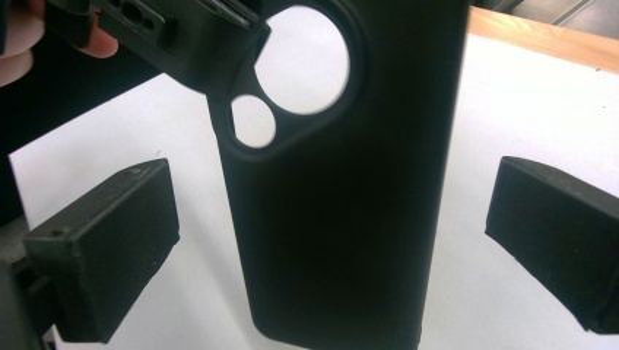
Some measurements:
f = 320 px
- What distance is the spot at pixel x=387, y=261 from the camera at in millimetres?
- 118 mm.
- If I drew a straight line from the spot at pixel x=387, y=261 to the spot at pixel x=356, y=306, how long would it be in millimetres?
- 27 mm.
- Assess if the spot at pixel x=289, y=185 is at a larger distance from the camera than the spot at pixel x=570, y=73.
- No.
